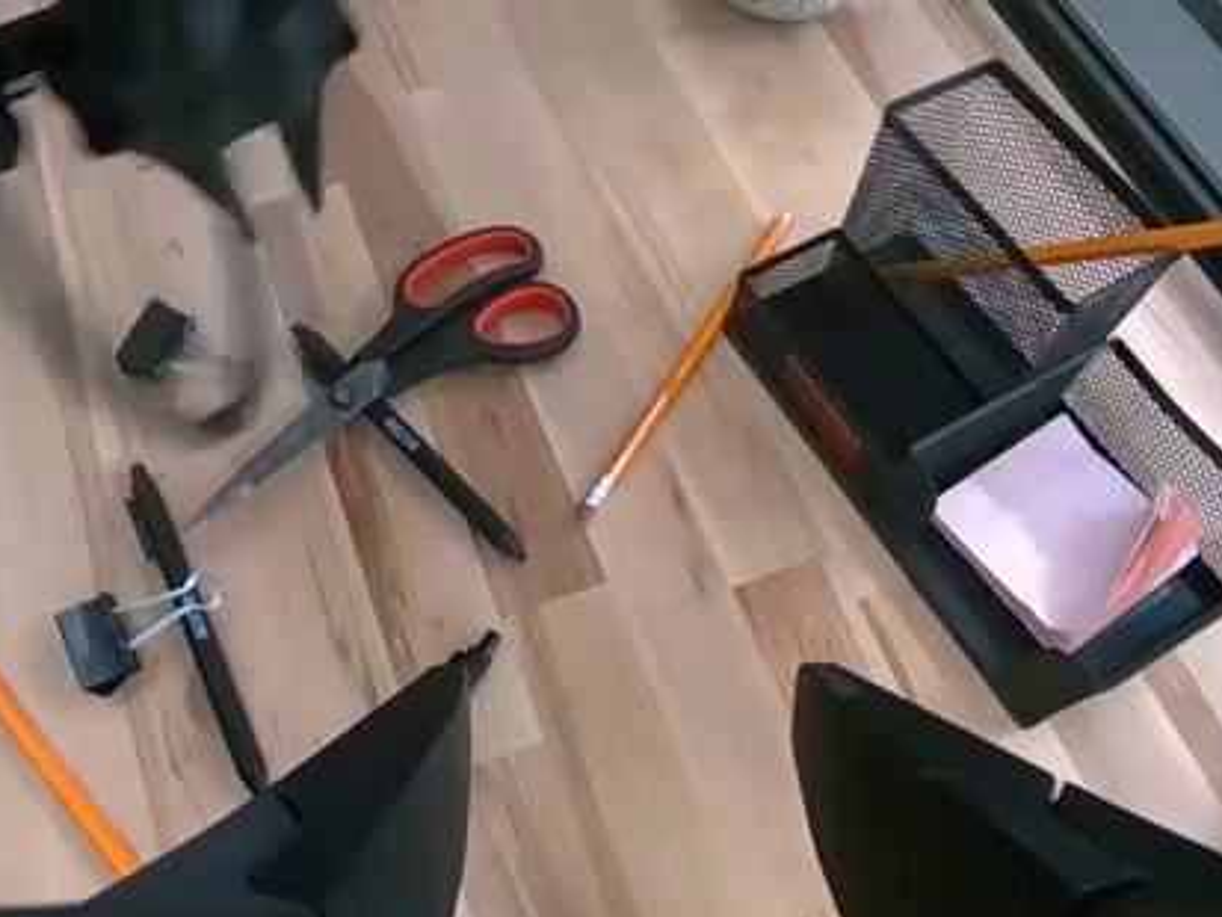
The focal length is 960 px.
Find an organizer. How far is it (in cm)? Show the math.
Position in the image: (915, 368)
Edge pixels: (864, 173), (1203, 625)
Apparent size = sqrt((1203 - 864)^2 + (625 - 173)^2) = 565 px
Actual size ≈ 21.1 cm
Depth = focal length * actual size / apparent size = 960 * 21.1 / 565 = 35.9 cm
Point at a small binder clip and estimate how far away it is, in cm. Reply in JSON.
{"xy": [102, 646], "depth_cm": 34.0}
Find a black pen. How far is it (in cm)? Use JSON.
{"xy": [323, 365], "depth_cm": 39.8}
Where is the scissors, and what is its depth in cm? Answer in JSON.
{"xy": [436, 338], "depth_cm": 39.8}
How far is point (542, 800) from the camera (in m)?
0.335
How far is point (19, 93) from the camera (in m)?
0.268
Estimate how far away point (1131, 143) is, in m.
0.458
